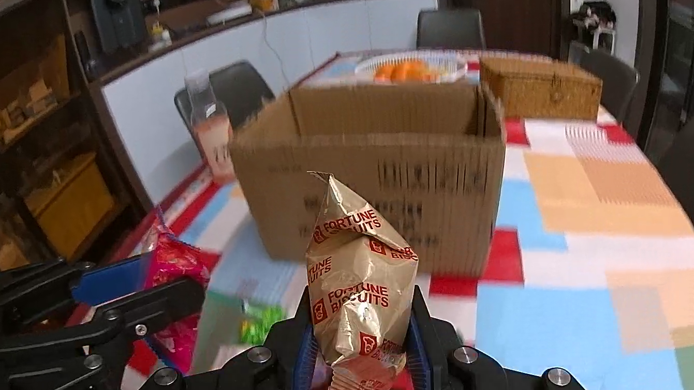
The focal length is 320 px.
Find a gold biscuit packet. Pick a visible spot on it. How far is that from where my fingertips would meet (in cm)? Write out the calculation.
Where the fingertips would meet: at (363, 296), depth ~ 12.9 cm
Gold biscuit packet: at (360, 264), depth ~ 9.9 cm
Forward = object depth - fingertip depth = 9.9 - 12.9 = -3.0 cm
Right of the fingertips ~ -0.1 cm
Down from the fingertips ~ -1.9 cm
Straight-line distance = sqrt(forward**2 + right**2 + down**2) = sqrt((-3.0)**2 + (-0.1)**2 + (-1.9)**2) = 3.6 cm
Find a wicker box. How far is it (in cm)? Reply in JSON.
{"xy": [533, 89], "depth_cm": 51.8}
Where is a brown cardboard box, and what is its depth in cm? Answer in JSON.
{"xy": [421, 150], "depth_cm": 21.7}
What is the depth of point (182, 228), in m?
0.424
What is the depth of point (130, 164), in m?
0.874
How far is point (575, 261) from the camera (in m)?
0.286
